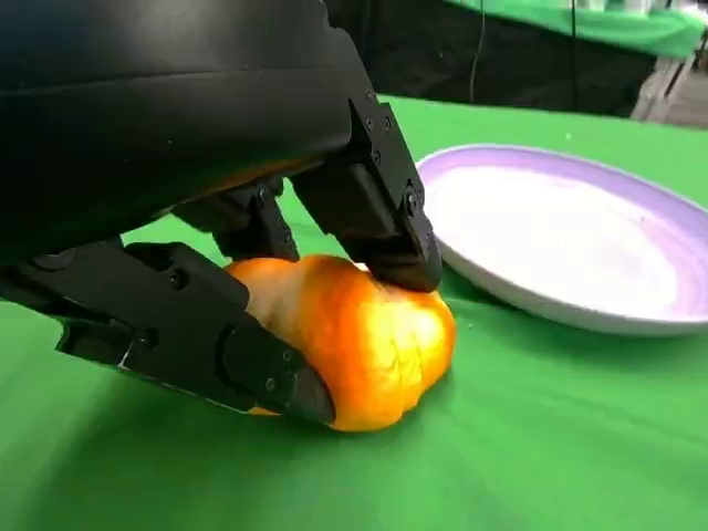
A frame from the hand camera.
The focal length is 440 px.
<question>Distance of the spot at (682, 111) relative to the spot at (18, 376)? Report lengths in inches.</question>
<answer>Roughly 46.6 in</answer>
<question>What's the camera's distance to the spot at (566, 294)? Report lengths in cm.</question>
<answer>Roughly 21.1 cm</answer>
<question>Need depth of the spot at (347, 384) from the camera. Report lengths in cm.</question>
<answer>Roughly 11.9 cm</answer>
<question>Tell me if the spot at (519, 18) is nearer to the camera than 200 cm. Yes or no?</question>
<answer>Yes</answer>
